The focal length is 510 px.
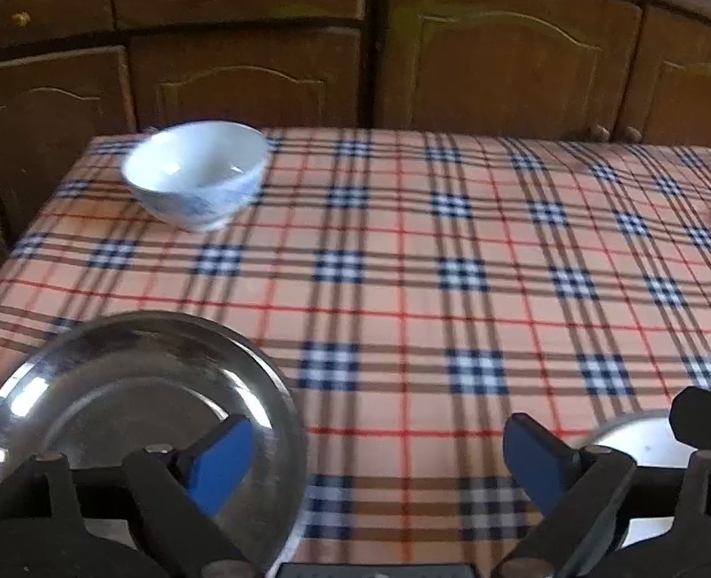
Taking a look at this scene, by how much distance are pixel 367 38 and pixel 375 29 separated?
0.057 feet

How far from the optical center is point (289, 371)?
330mm

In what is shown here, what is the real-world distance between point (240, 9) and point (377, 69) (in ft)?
0.710

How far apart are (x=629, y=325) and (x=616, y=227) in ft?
0.463

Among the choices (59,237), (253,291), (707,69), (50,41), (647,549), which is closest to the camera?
(647,549)

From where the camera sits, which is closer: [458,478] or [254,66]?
[458,478]

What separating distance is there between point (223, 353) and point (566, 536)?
26.8 cm

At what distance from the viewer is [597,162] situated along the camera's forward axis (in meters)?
0.562

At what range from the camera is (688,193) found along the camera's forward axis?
539mm

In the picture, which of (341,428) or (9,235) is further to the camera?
(9,235)

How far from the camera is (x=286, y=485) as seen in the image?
0.253m

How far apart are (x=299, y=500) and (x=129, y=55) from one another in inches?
28.12

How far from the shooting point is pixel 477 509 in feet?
0.852

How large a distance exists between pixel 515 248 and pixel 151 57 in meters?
0.604

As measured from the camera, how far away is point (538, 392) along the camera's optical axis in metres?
0.321

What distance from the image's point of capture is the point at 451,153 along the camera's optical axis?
552 mm

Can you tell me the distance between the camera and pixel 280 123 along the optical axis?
751 millimetres

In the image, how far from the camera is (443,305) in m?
0.378

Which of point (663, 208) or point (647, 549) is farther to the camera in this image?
point (663, 208)

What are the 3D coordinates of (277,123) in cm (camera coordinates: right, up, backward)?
(-12.2, 25.5, -74.9)

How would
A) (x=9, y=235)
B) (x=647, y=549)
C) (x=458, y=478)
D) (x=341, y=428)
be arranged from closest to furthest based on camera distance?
(x=647, y=549)
(x=458, y=478)
(x=341, y=428)
(x=9, y=235)

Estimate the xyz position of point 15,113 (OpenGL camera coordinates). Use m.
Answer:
(-0.618, 0.321, -0.731)

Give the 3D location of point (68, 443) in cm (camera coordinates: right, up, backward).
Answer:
(-18.0, -9.4, -27.1)
